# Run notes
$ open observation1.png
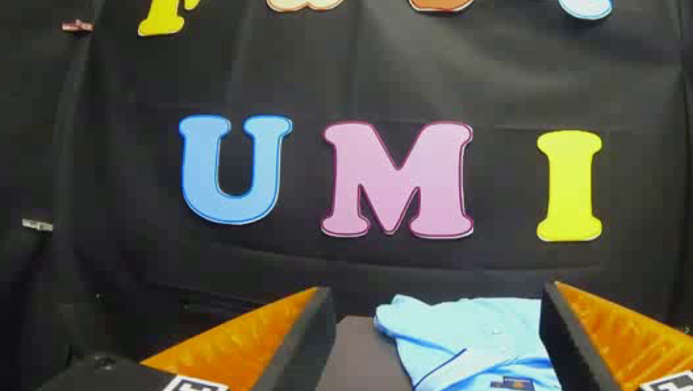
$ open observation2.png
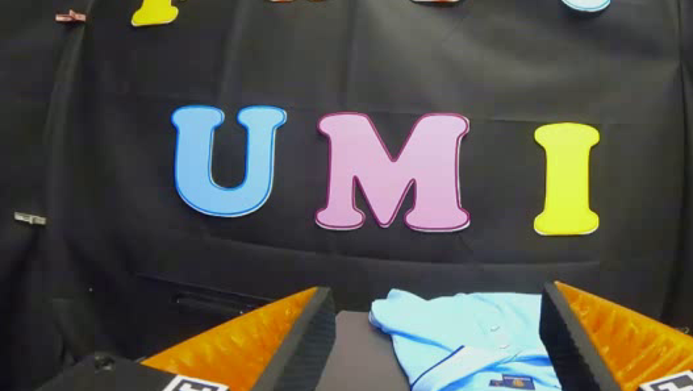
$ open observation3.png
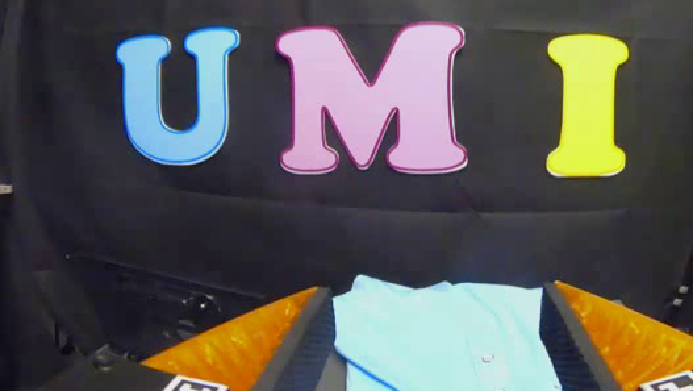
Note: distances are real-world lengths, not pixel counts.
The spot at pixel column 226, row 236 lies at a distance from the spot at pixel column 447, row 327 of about 617 mm.
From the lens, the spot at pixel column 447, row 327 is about 371 mm away.
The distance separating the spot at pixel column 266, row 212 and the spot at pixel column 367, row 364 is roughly 552 mm.
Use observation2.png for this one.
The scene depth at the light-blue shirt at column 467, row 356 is 382 mm.
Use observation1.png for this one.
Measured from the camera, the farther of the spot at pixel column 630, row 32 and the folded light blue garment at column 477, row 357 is the spot at pixel column 630, row 32.
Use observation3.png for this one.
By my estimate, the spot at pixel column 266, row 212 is 852 mm from the camera.
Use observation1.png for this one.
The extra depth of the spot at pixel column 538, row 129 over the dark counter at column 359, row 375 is 452 mm.
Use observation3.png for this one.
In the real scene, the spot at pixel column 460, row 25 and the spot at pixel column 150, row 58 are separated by 663 mm, point to point.
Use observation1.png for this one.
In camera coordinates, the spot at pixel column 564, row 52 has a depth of 902 mm.
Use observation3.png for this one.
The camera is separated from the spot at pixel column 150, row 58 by 839 mm.
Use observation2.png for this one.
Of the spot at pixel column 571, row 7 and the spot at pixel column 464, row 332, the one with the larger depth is the spot at pixel column 571, row 7.
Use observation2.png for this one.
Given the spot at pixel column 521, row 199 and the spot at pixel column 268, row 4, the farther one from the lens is the spot at pixel column 268, row 4.
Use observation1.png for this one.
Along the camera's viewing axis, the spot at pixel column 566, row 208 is 884 mm out.
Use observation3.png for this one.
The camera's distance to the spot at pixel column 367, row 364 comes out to 341 mm.
